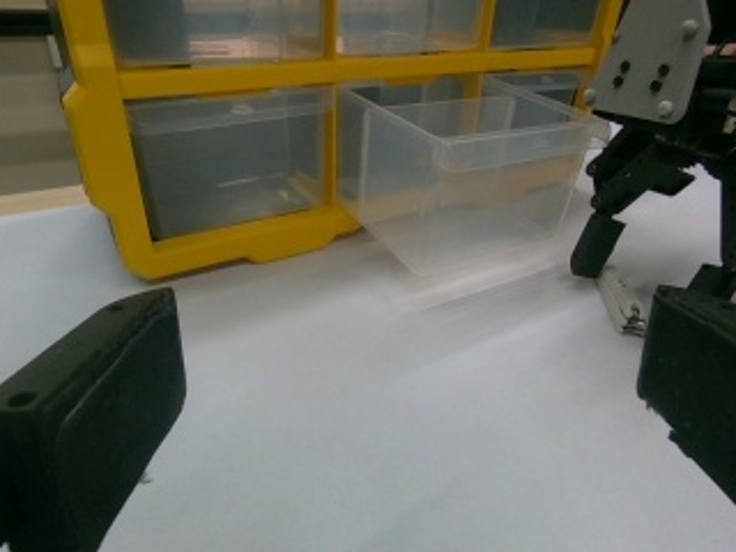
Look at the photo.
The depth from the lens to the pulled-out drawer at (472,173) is 10 inches.
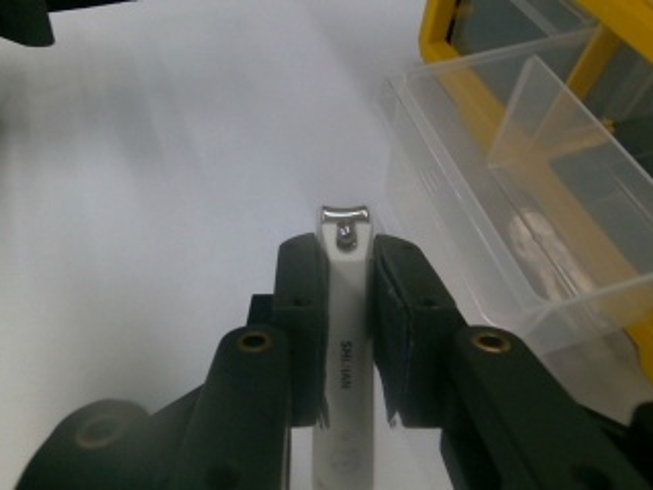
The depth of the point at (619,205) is 8 inches.
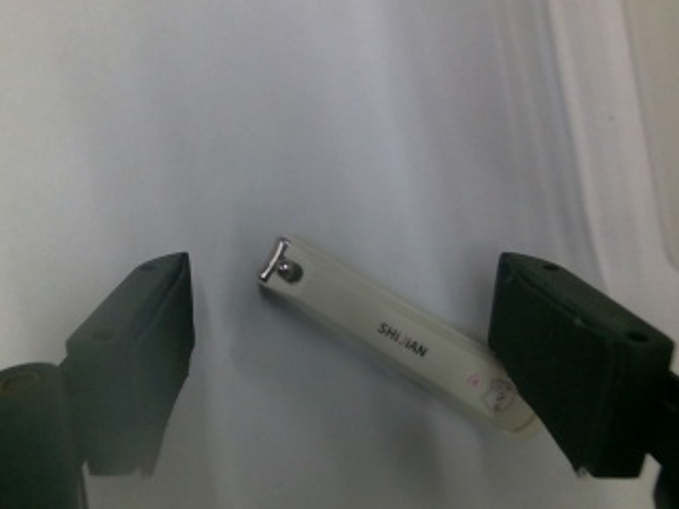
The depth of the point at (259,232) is 4 inches.
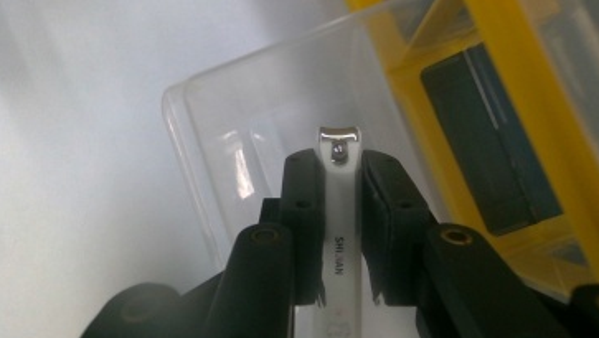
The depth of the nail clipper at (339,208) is 3 inches.
